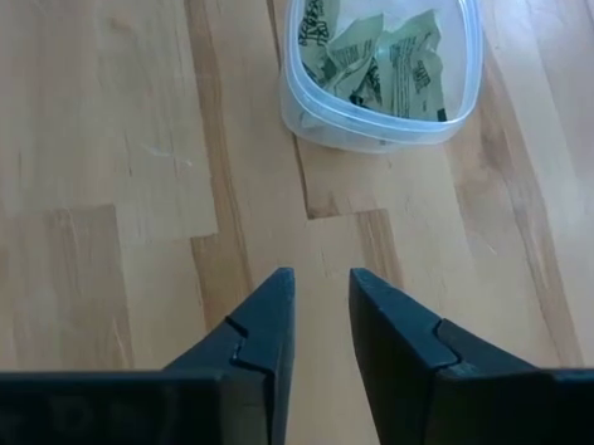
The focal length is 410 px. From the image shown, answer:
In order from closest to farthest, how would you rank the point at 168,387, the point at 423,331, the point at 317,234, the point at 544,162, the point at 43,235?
the point at 168,387
the point at 423,331
the point at 43,235
the point at 317,234
the point at 544,162

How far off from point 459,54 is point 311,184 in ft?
0.289

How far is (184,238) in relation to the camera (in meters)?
0.186

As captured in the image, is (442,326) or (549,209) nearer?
(442,326)

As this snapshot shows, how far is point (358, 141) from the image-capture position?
20.5 centimetres

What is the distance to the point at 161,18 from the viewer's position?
20.1 centimetres

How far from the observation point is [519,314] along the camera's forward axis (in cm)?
22.3

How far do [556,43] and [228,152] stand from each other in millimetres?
230

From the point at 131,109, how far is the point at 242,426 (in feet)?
0.596

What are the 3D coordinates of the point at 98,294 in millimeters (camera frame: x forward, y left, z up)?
(173, 84, -31)

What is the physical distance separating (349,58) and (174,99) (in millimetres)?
85

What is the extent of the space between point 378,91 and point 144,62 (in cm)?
11.2

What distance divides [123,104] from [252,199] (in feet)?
0.241

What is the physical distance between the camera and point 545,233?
0.238 meters

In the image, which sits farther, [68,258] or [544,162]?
[544,162]

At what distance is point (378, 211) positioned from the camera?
213mm

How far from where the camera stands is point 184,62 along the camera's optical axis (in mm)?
200

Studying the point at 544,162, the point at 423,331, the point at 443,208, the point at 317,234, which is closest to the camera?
the point at 423,331

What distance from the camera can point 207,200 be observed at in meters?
0.192

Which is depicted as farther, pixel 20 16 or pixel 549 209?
pixel 549 209

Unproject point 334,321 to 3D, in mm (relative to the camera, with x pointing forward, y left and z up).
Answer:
(197, -18, -47)

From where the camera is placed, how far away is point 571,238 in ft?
0.793

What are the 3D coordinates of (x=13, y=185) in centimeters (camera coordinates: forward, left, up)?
(17.1, 12.0, 1.6)
